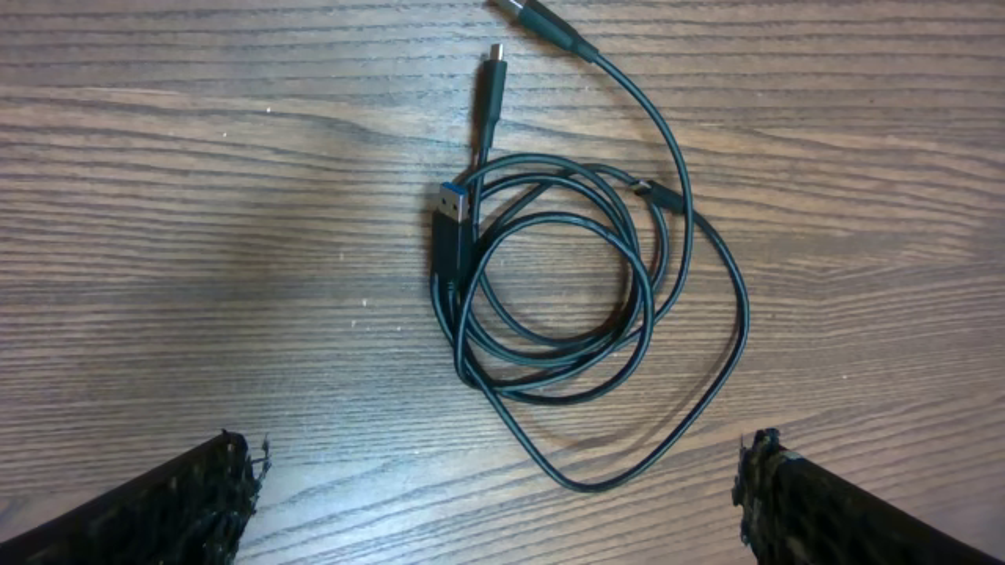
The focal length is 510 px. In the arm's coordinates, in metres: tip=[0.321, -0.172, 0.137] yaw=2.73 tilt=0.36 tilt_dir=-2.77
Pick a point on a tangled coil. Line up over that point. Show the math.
Tangled coil: pixel (451, 258)
Going straight down, the gripper lands at: (420, 294)
Gap right in the picture ≈ 0.010 m
Gap up in the picture ≈ 0.020 m
Picture right, in the arm's axes = (cos(yaw), sin(yaw)) = (cos(2.73), sin(2.73)) = (-0.916, 0.400)
Picture up, in the arm's axes = (-sin(yaw), cos(yaw)) = (-0.400, -0.916)
Move = gap right * picture right + gap up * picture up = 0.010 * (-0.916, 0.400) + 0.020 * (-0.400, -0.916) = (-0.017, -0.014) m
Goal = tip + move = (0.321, -0.172) + (-0.017, -0.014) = (0.304, -0.186) m
Distance to move = sqrt((-0.017)^2 + (-0.014)^2) = 0.022 m
Lined up to begin with (within 0.02 m)? 0.022 >= 0.02, so no
